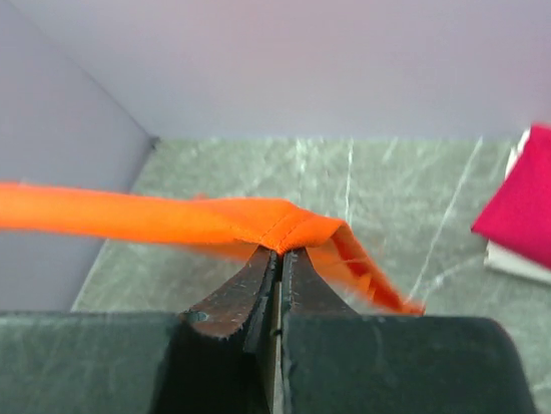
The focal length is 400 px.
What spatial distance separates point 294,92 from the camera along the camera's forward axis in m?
0.734

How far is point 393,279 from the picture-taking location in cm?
62.4

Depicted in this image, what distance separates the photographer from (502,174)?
0.626 metres

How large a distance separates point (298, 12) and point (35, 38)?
588mm

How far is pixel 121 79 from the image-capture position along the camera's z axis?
0.892 m

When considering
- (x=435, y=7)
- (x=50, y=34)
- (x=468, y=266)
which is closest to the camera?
(x=435, y=7)

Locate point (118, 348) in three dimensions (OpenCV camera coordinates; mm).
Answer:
(-13, 12, 33)

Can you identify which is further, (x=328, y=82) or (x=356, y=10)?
(x=328, y=82)

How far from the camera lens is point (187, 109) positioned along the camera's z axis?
91.0cm

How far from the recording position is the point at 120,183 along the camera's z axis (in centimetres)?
102.9

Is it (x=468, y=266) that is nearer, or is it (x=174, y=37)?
(x=468, y=266)

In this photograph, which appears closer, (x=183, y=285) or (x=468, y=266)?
(x=468, y=266)

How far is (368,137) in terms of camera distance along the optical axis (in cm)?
77.8

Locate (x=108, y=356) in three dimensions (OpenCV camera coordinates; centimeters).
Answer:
(-1.4, 1.2, 3.3)

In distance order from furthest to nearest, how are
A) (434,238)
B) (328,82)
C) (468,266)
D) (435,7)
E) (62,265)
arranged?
(62,265)
(328,82)
(434,238)
(468,266)
(435,7)

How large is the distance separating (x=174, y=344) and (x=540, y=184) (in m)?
0.632

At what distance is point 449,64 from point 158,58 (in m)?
0.538

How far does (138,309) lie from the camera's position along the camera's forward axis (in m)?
0.814

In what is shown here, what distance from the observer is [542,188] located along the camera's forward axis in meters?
0.530

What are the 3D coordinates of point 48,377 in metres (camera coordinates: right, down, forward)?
(-0.018, 0.013, 0.032)

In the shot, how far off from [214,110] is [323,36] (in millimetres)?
353

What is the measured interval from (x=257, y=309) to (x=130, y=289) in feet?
2.747

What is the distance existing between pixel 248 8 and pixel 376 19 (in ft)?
0.640
